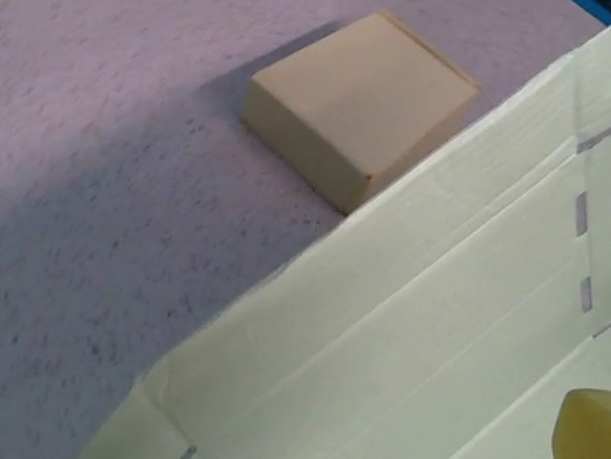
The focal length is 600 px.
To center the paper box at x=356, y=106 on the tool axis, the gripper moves 6 centimetres to the right and 5 centimetres down.
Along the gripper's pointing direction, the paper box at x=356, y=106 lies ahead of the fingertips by 32 centimetres.
